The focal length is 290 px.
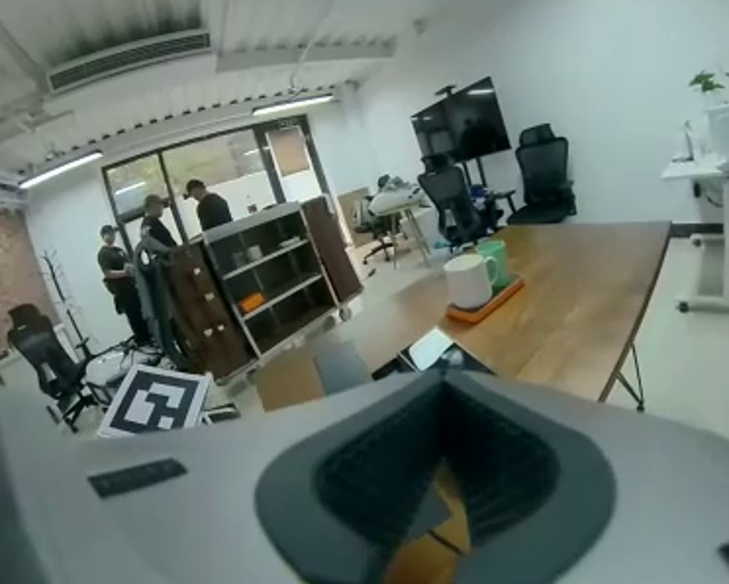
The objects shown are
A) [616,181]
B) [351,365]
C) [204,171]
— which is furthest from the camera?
[204,171]

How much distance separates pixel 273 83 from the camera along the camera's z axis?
11.423 ft

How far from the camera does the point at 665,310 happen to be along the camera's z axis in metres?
1.016

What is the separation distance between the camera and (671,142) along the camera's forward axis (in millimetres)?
1082

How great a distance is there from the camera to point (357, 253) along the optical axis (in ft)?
14.368

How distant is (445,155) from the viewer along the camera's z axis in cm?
200.4

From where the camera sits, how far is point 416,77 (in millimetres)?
2869

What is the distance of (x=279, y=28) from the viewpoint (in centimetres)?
221.0

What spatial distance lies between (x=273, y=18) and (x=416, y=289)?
2.899m

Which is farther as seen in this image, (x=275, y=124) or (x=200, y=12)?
(x=275, y=124)

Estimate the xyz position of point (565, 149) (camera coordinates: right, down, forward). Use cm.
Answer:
(149.2, -104.5, 171.2)

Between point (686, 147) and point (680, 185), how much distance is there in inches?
24.76

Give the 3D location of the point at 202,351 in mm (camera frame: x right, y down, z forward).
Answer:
(-982, 380, 1805)

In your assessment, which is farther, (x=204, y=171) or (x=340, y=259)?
(x=204, y=171)

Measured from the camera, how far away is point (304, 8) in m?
1.962

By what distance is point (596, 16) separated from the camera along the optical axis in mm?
1040

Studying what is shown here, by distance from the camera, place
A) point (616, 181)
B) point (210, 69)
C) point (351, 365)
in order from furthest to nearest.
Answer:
point (210, 69)
point (616, 181)
point (351, 365)

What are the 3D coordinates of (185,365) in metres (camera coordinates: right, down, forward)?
(-0.955, 0.408, 1.557)

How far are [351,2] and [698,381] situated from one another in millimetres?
3563

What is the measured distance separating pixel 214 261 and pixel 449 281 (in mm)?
1656

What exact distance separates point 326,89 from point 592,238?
15.913ft

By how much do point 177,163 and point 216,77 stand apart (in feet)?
6.080

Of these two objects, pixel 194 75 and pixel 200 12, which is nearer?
pixel 200 12
